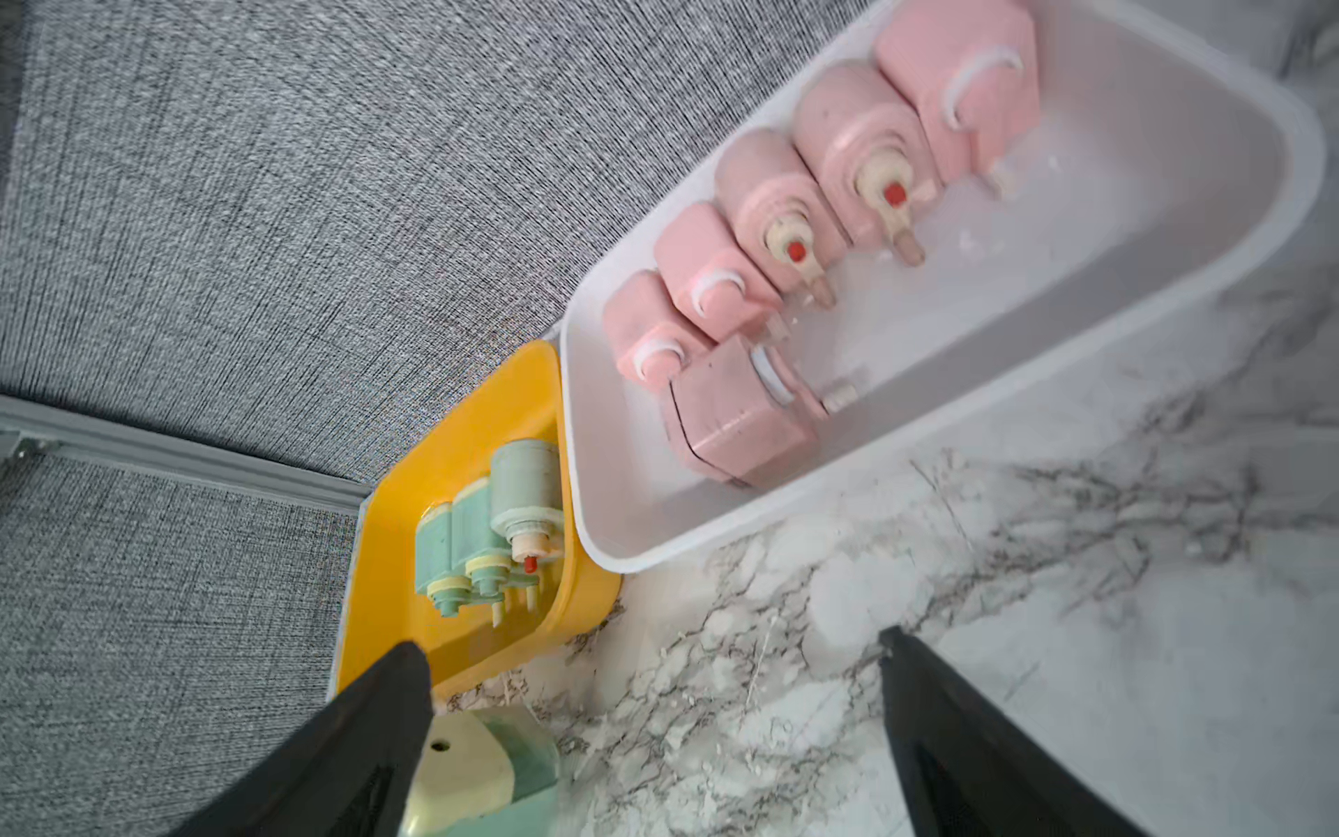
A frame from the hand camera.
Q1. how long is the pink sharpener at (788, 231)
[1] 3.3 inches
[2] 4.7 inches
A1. 2

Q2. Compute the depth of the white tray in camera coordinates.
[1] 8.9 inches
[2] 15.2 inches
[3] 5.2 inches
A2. 1

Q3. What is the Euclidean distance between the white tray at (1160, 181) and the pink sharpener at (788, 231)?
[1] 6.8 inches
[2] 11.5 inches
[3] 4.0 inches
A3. 1

